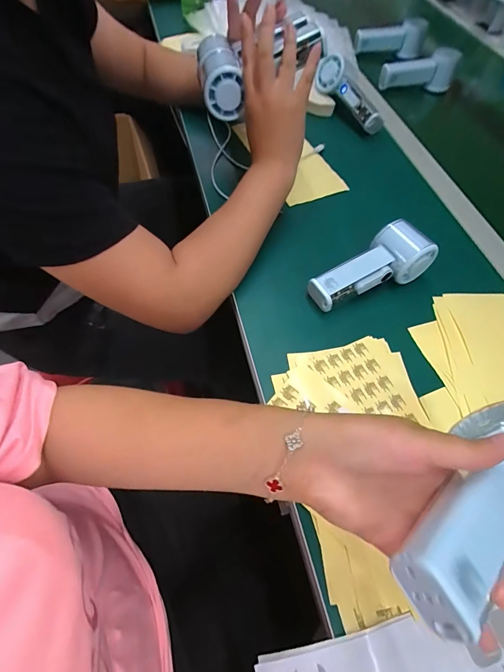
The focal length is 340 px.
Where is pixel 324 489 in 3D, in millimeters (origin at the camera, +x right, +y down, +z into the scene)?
(41, 86, 191)

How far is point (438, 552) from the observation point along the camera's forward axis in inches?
6.34

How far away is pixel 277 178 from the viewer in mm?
400

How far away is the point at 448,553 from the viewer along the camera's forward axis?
0.161 meters

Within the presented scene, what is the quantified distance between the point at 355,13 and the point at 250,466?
59.95 inches

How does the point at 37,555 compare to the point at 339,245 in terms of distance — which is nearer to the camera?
the point at 37,555

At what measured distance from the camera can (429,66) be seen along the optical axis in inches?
26.29

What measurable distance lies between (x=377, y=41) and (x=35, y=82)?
2.525 ft

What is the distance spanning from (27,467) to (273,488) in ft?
0.548

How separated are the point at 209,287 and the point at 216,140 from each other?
0.329 metres

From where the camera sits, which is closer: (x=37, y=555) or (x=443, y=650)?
(x=37, y=555)

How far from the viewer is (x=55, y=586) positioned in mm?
184

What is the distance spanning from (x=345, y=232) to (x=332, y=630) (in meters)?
0.434

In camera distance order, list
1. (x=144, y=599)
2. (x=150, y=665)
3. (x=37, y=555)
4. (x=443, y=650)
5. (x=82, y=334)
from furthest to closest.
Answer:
(x=82, y=334) > (x=144, y=599) > (x=150, y=665) > (x=443, y=650) > (x=37, y=555)

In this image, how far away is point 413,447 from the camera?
0.185m

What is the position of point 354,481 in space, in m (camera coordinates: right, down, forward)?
(0.057, 0.081, 0.192)

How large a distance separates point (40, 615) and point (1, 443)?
101mm

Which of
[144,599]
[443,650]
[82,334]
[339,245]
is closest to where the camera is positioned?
[443,650]

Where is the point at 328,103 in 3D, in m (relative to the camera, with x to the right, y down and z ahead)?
(0.136, -0.413, 0.609)

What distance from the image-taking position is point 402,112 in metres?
0.722

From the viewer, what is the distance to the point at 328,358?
0.367 meters

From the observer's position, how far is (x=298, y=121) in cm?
40.1

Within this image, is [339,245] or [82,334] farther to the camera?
[82,334]
